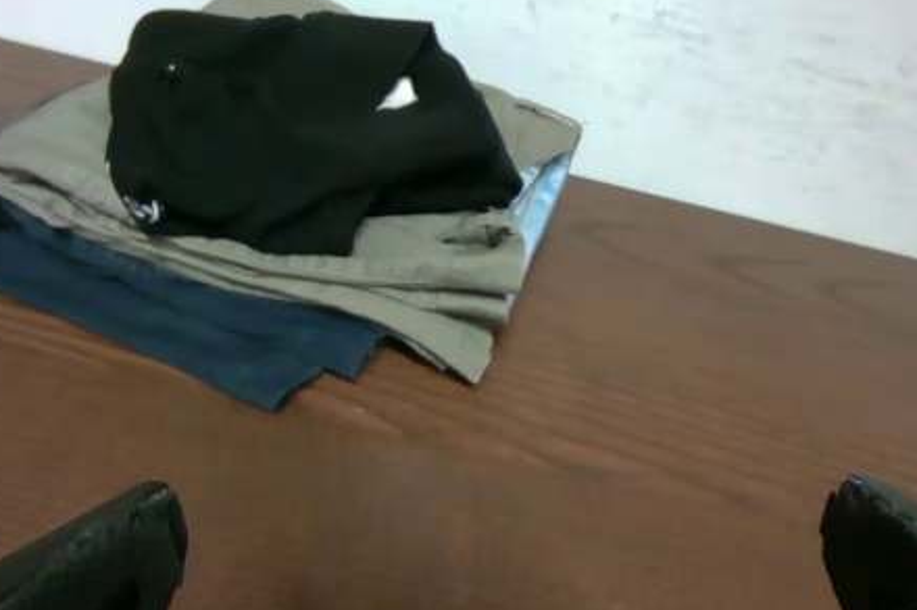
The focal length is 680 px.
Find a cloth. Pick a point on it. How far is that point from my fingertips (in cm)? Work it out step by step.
Where the fingertips would meet: at (501, 516), depth ≈ 9.5 cm
Cloth: at (259, 153), depth ≈ 33.0 cm
Forward = object depth - fingertip depth = 33.0 - 9.5 = 23.5 cm
Right of the fingertips ≈ -12.0 cm
Down from the fingertips ≈ -9.4 cm
Straight-line distance = sqrt(forward^2 + right^2 + down^2) = sqrt(23.5^2 + (-12.0)^2 + (-9.4)^2) = 28.0 cm
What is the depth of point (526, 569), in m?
0.27
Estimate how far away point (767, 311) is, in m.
0.49
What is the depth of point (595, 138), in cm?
59.0
